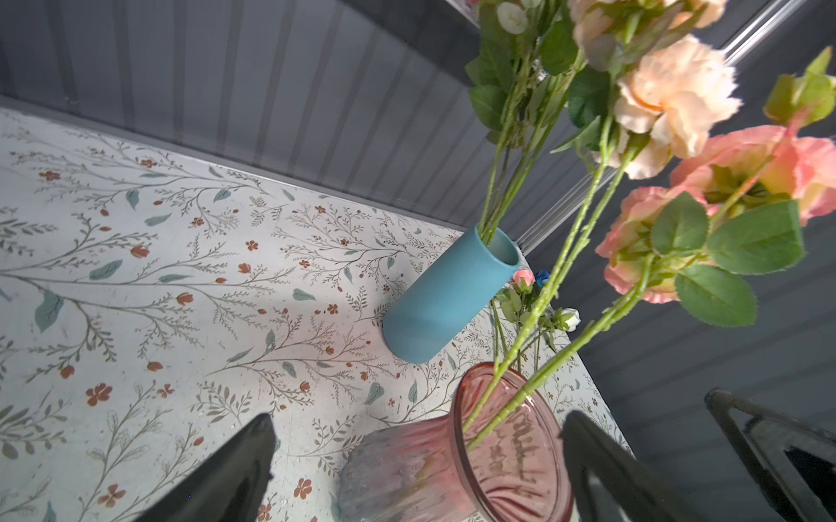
### Compute the distance along the gripper's forward axis from the finger tips to the cream rose seen at (x=675, y=100). [inches]
About 4.8 inches

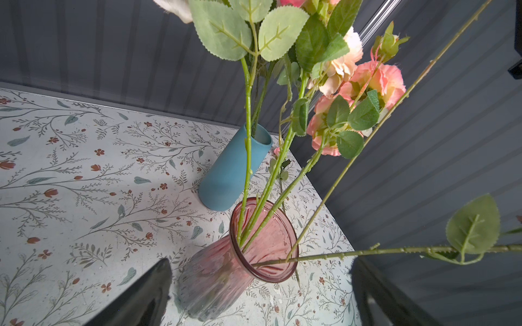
### Compute the distance along the gripper's forward axis from the finger tips to the pink vase seen at (x=218, y=274). [inches]
About 3.8 inches

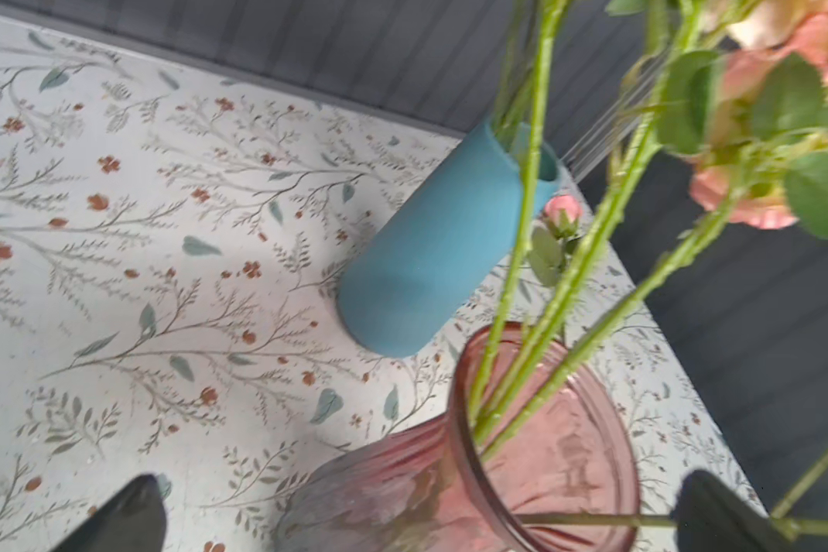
### Compute the distance along the gripper's forward axis from the finger tips to the blue vase seen at (x=447, y=237). [inches]
About 10.7 inches

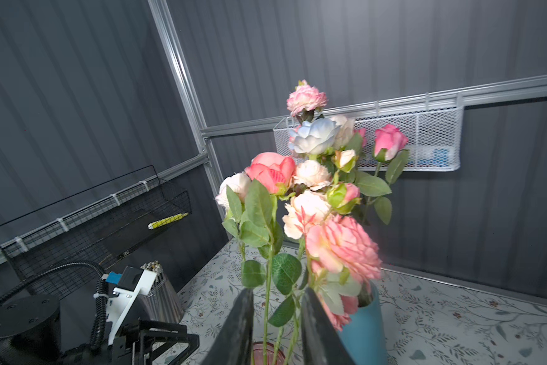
### Compute the distance along the gripper's forward axis from the finger tips to the teal opaque vase. [inches]
About 5.6 inches

